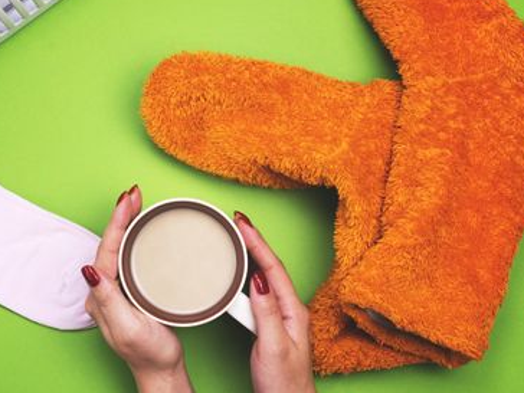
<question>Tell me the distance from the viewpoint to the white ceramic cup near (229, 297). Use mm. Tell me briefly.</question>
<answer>The white ceramic cup near (229, 297) has a depth from the camera of 749 millimetres.</answer>
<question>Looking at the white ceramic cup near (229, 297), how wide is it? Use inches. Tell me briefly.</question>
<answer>The span of the white ceramic cup near (229, 297) from edge to edge is 3.3 inches.</answer>
